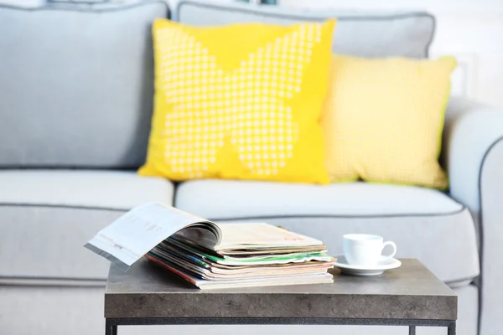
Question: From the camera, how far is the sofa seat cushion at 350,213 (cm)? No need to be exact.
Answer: 243 cm

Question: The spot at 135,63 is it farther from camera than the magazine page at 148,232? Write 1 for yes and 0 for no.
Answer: 1

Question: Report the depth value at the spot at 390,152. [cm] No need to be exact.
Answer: 285 cm

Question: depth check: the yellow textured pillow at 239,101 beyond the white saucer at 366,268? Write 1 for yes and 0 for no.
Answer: 1

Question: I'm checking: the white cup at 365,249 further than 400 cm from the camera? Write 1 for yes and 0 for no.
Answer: 0

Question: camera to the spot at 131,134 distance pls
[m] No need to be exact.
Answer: 3.10 m

